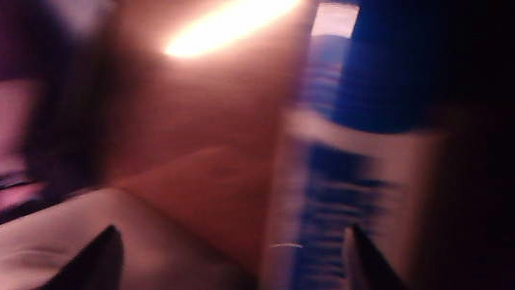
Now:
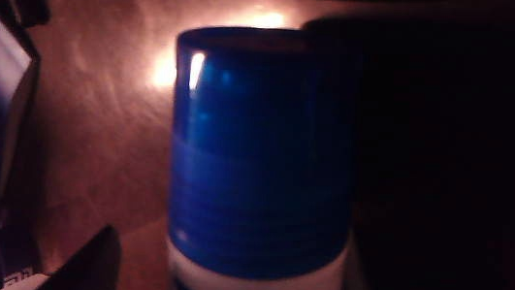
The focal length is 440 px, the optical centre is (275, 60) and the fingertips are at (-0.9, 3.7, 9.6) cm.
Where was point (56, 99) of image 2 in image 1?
[132, 39]
